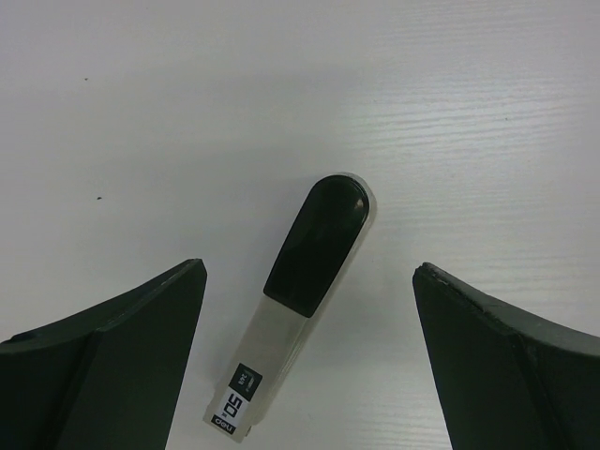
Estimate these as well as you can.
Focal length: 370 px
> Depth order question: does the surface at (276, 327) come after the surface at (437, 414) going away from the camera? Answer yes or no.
No
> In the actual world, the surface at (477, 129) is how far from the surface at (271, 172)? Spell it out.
One hundred twenty millimetres
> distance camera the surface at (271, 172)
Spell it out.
Two hundred seventeen millimetres
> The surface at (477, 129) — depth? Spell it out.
Two hundred five millimetres
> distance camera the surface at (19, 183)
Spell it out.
Two hundred thirty-six millimetres
